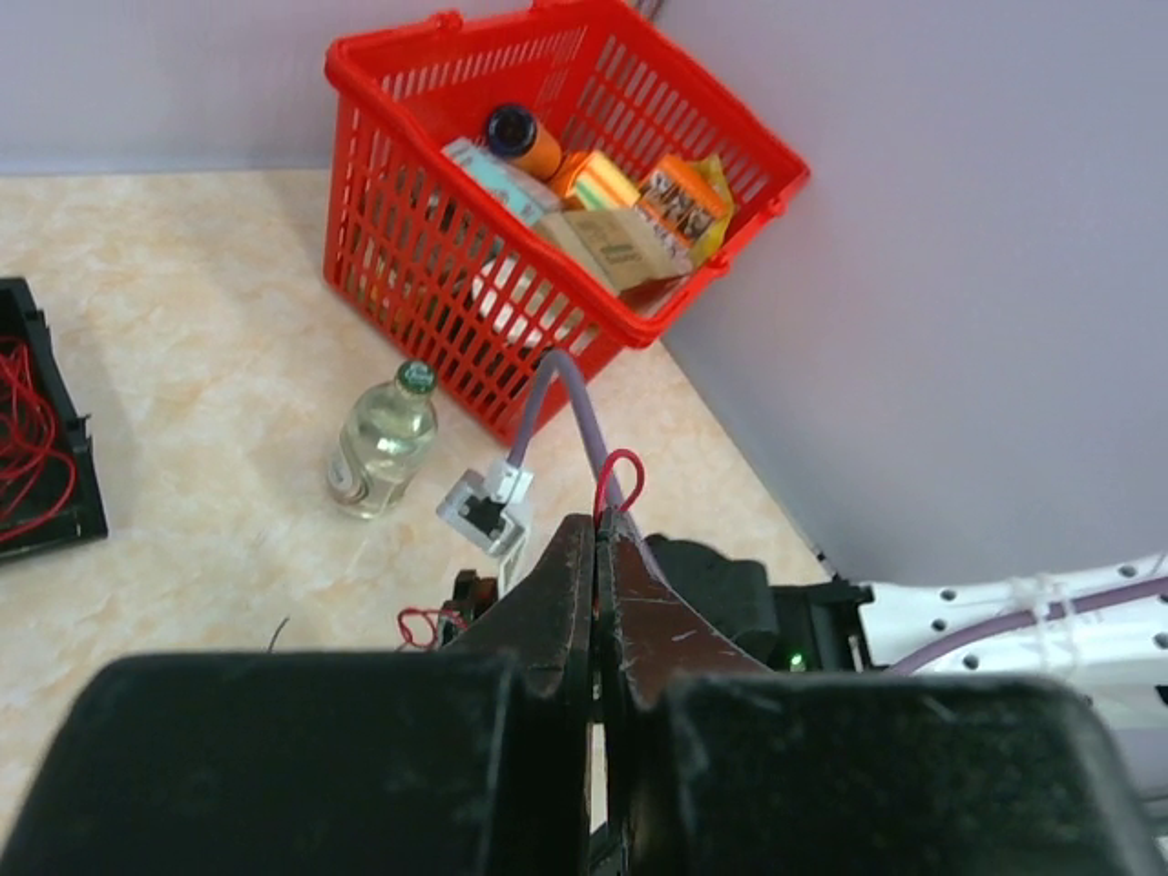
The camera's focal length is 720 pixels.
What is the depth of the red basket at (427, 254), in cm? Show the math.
Actual size ≈ 31.4 cm
Edge pixels: (367, 35), (671, 322)
Apparent size = √((671 − 367)² + (322 − 35)²) = 418 px
Depth = focal length × actual size / apparent size = 720 × 31.4 / 418 = 54.1 cm
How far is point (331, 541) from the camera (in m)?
0.563
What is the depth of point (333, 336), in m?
0.668
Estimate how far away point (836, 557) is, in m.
0.892
